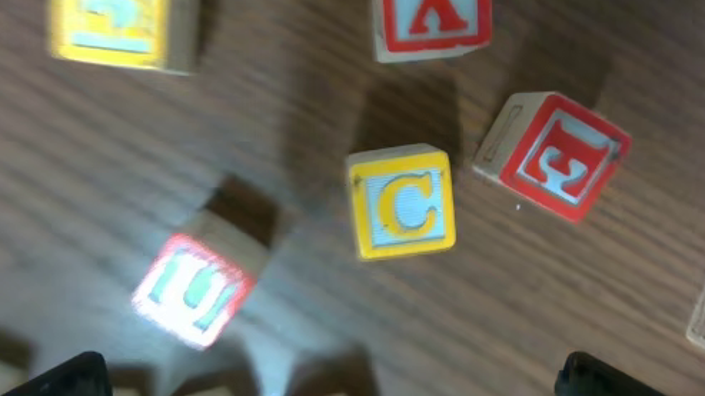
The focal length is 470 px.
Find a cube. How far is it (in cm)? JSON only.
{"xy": [552, 150], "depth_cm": 13.6}
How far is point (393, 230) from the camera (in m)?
0.14
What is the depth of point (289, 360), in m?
0.19
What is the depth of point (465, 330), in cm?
18.3
